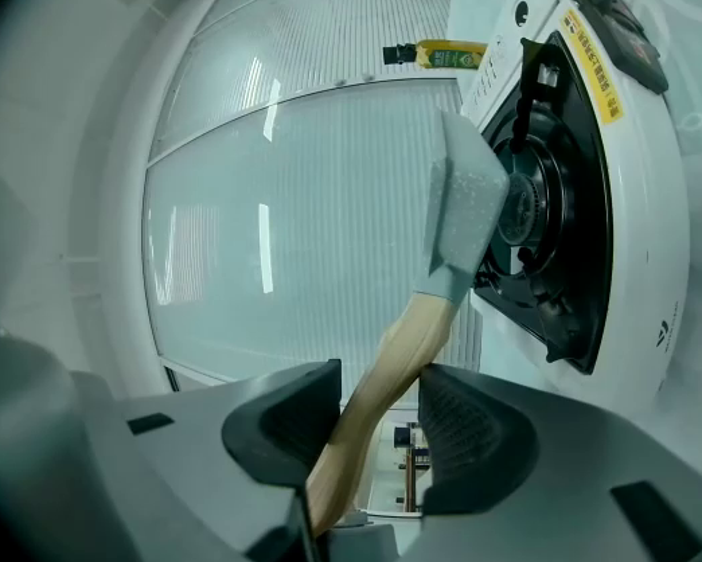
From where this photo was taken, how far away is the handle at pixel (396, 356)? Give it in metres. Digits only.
0.090
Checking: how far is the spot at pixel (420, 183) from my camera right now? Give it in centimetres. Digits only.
48.1
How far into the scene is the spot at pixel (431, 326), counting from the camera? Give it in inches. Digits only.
3.4
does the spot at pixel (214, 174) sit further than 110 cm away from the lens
no
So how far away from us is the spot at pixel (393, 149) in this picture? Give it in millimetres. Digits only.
484
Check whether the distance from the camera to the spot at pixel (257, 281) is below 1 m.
yes
